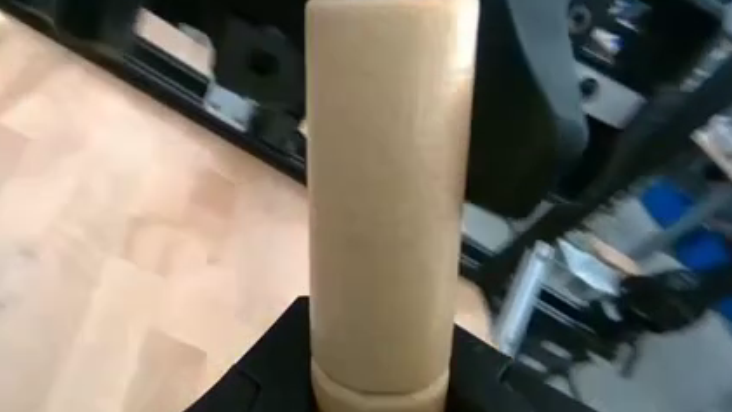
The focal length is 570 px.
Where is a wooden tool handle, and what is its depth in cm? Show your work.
Location: (393, 159)
Endpoints: (309, 209), (460, 210)
Apparent size = sqrt((460 - 309)^2 + (210 - 209)^2) = 151 px
Actual size: about 1.7 cm
Distance = focal length * actual size / apparent size = 570 * 1.7 / 151 = 6.4 cm
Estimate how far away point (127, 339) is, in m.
0.394
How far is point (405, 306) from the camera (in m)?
0.066
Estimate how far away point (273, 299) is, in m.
0.507
